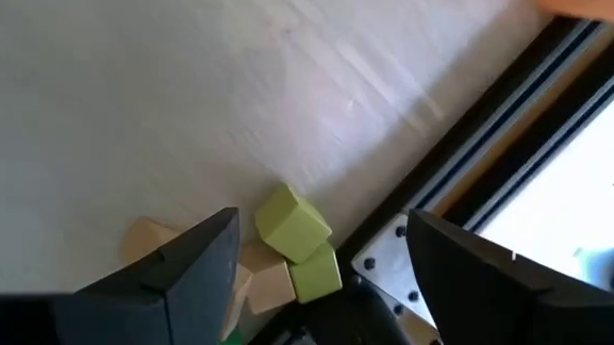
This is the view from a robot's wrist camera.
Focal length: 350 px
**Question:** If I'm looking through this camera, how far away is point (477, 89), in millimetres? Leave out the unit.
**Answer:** 231

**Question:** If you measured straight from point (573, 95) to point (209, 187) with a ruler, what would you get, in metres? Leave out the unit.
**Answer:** 0.250

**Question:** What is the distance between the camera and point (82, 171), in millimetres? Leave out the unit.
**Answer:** 181

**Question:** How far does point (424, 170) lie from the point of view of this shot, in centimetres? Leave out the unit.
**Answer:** 23.6

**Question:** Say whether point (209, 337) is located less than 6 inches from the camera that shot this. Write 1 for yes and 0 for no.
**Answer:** 1

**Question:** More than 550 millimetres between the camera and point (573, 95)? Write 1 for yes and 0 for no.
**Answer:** 0

